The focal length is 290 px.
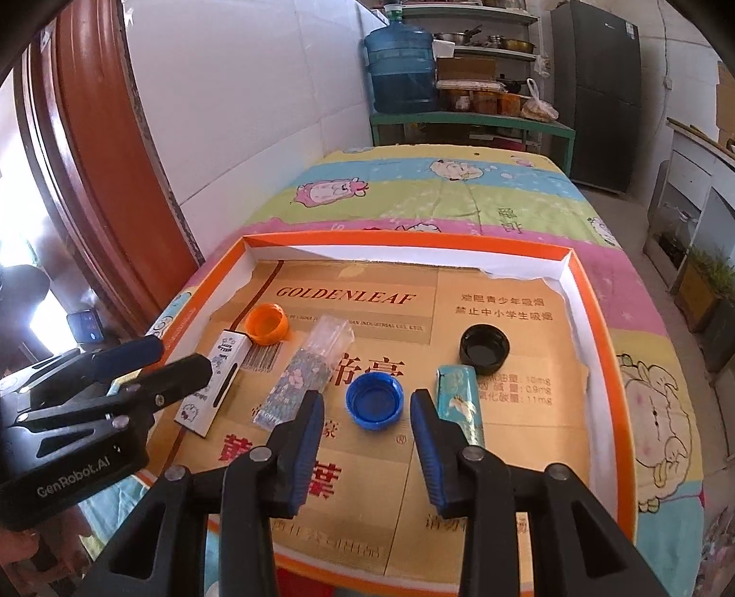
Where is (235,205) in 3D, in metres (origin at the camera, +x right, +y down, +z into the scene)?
(-0.188, -0.136, 0.376)

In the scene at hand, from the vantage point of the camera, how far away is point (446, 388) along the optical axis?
0.474 ft

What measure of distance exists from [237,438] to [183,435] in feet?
0.151

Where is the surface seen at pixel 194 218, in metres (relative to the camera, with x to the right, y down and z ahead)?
(-0.211, -0.102, 0.305)

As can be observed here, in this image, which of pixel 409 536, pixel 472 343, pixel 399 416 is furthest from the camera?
pixel 472 343

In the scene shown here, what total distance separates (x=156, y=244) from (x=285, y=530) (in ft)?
0.984

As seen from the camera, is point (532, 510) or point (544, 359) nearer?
point (532, 510)

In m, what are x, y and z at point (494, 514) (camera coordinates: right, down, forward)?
(0.029, 0.049, 0.049)

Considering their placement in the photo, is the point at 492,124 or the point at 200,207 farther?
the point at 492,124

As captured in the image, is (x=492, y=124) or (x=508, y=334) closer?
(x=508, y=334)

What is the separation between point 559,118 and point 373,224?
86.79 inches

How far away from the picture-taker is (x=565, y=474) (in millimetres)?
59

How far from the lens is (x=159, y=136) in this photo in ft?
0.749

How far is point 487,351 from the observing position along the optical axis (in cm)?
16.3

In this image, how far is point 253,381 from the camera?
0.581ft

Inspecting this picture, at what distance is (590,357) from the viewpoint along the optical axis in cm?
14.5

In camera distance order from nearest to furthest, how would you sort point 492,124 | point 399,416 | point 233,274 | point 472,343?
point 399,416
point 472,343
point 233,274
point 492,124

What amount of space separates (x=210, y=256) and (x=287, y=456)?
1.084 feet

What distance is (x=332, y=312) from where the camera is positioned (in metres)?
0.213

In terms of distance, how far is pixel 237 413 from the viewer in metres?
0.162

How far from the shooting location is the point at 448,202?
0.337 metres

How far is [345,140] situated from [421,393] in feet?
2.729

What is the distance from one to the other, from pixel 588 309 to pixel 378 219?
232 millimetres
